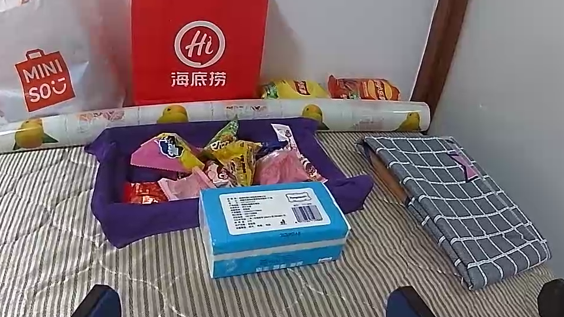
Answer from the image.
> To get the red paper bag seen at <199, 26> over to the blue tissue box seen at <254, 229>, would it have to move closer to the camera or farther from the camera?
closer
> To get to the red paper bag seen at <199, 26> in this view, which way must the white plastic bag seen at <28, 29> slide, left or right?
right
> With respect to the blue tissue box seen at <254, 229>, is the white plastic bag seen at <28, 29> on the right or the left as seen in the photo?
left
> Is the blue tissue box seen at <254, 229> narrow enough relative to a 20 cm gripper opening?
yes
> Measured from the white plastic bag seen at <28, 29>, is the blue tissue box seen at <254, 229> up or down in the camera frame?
down
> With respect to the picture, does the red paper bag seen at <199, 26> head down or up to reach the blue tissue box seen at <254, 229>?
down
